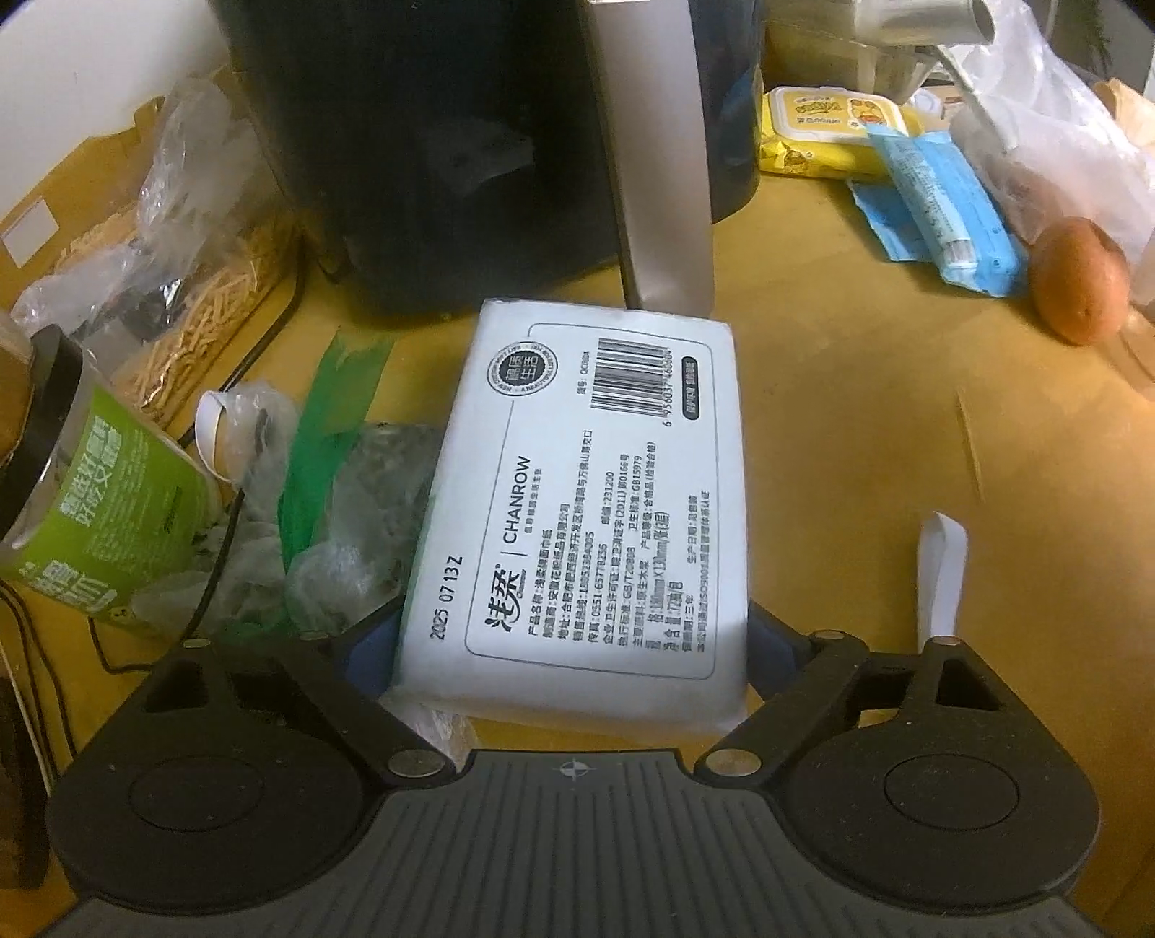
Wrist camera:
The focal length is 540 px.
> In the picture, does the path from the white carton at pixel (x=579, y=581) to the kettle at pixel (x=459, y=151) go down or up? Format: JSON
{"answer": "up"}
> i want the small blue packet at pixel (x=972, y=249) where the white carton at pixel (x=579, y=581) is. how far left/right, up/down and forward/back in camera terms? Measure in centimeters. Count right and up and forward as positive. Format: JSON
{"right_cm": -22.4, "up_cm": -15.4, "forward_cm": -9.5}
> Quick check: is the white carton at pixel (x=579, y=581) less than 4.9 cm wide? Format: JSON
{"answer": false}
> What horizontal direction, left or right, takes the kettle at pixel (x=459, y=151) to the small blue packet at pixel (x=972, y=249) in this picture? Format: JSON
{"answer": "right"}
